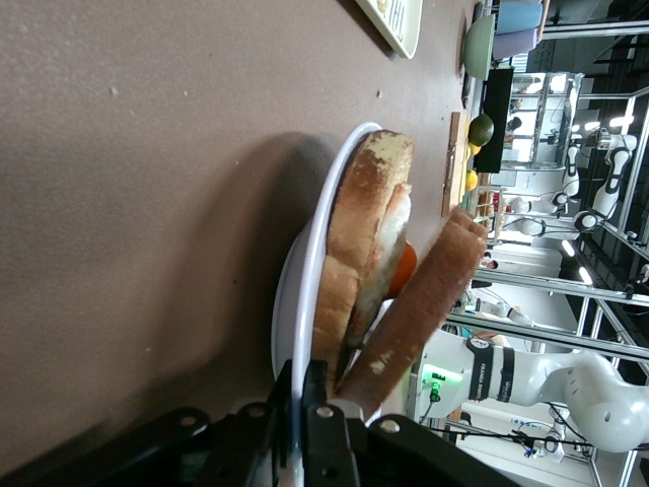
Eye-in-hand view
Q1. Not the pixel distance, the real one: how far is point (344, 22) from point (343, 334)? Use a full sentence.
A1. The vector from point (344, 22) to point (343, 334) has a length of 188 millimeters.

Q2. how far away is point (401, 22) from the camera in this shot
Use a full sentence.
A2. The estimated depth of point (401, 22) from the camera is 351 millimeters.

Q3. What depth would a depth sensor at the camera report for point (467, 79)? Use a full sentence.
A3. The distance between the camera and point (467, 79) comes out to 1012 millimeters.

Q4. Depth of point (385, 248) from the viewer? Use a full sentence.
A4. Point (385, 248) sits 172 millimeters from the camera.

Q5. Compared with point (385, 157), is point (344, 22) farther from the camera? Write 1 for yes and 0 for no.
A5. 1

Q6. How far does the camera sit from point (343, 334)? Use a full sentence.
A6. Looking through the camera, point (343, 334) is about 165 millimeters away.

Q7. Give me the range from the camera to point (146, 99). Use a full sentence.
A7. The range from the camera to point (146, 99) is 113 millimeters.

